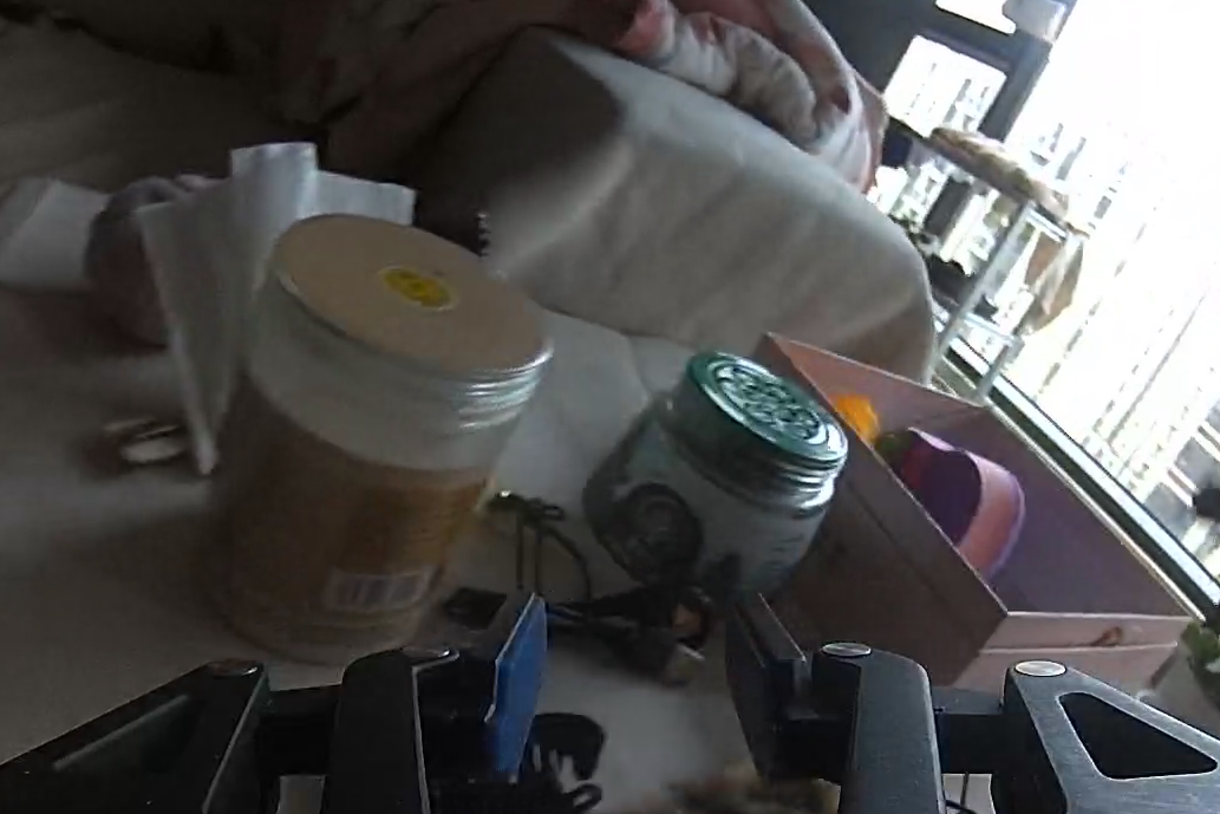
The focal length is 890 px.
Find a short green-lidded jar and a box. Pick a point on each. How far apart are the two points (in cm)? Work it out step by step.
Short green-lidded jar: at (713, 482), depth ≈ 28.4 cm
Box: at (902, 577), depth ≈ 31.9 cm
Difference in the image plane ≈ 8.6 cm
Depth difference = 31.9 - 28.4 = 3.5 cm
Distance = sqrt(difference in the image plane^2 + depth difference^2) = sqrt(8.6^2 + 3.5^2) = 9.3 cm
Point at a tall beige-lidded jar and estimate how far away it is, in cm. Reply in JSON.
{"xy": [371, 435], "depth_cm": 18.9}
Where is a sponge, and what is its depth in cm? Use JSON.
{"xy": [967, 500], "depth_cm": 37.9}
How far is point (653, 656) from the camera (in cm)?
28.0
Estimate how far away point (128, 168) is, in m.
0.528
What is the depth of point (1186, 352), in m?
2.151
